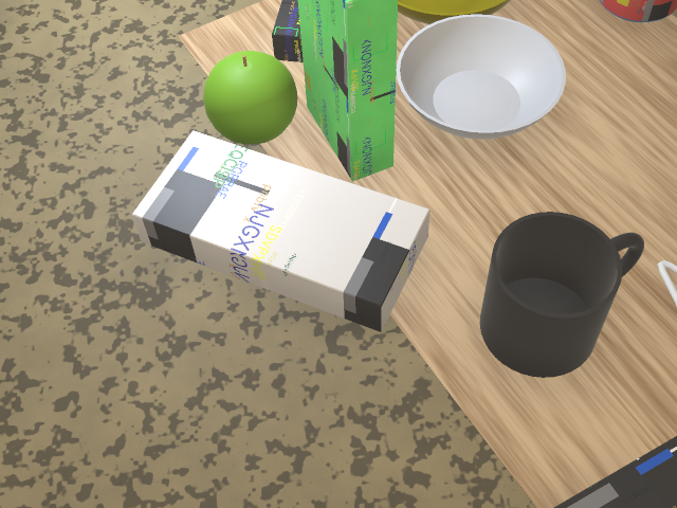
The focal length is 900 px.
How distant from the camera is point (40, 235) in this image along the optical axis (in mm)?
702

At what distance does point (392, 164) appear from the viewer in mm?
726

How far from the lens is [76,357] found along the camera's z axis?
0.639 meters

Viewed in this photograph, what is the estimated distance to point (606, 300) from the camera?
558mm

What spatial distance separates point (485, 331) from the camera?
2.055ft

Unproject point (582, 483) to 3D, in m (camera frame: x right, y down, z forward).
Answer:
(0.156, 0.147, 0.573)

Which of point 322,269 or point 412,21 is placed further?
point 412,21

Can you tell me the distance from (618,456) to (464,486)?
0.103 meters

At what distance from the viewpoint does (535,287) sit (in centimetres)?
65.4

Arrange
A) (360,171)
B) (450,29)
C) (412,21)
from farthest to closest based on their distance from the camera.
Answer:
(412,21)
(450,29)
(360,171)

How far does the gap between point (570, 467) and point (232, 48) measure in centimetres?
47.2

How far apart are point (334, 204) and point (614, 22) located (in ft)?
1.135

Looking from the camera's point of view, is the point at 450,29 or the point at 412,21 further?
the point at 412,21

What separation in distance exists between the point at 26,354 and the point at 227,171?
19.8 centimetres

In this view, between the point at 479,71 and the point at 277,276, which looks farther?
the point at 479,71

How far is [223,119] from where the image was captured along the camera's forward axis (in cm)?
70.5

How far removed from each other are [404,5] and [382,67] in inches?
6.83

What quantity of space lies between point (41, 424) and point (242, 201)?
0.692 ft

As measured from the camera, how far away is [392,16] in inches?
23.63

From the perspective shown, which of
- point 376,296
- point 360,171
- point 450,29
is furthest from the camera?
point 450,29

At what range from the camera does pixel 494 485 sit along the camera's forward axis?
0.575 metres

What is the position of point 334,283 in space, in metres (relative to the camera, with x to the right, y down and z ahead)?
(-0.003, 0.020, 0.623)

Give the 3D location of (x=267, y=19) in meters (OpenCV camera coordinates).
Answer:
(-0.067, -0.219, 0.837)
